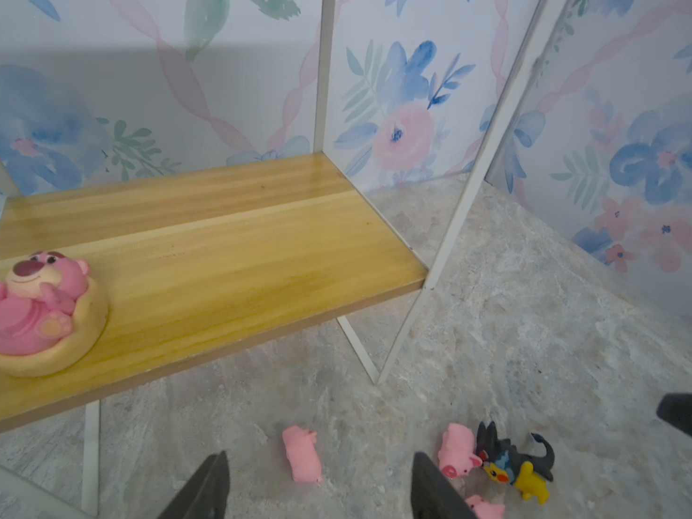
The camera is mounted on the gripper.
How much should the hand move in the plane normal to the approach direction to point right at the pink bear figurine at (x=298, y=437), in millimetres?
Left: 18 mm; down: 153 mm.

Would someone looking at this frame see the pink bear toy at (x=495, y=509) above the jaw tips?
No.

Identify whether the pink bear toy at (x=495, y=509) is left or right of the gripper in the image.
Right.

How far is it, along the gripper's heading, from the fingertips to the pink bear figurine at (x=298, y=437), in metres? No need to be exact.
Roughly 0.13 m.

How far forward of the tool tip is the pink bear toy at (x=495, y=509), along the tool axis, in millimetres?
Roughly 91 mm.

